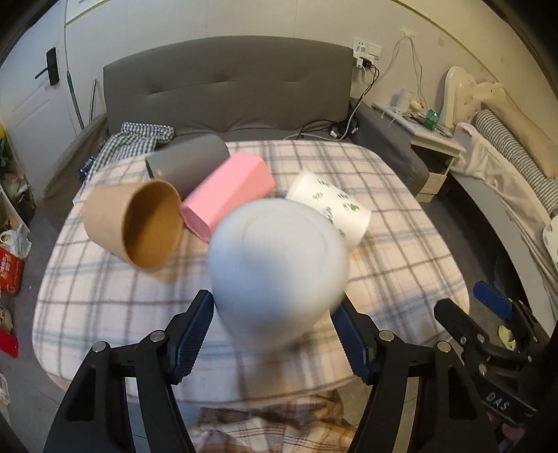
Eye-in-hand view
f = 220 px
How much farther away does pixel <128, 181> sit than the plaid cloth @ <401, 265>?
A. 27 mm
B. 17 mm
C. 43 mm
D. 70 mm
D. 70 mm
Guess how far the pale blue cup @ <279, 265> is from the lens.
A. 147 mm
B. 93 mm
B. 93 mm
how far between the plaid cloth @ <401, 265> and the pale blue cup @ <279, 265>
A. 199 mm
B. 126 mm
A. 199 mm
Less than 94 mm between the lens and pixel <124, 270>?
A. Yes
B. No
B. No
Find the depth of the brown paper cup @ <136, 227>.
A. 126 mm
B. 226 mm
B. 226 mm
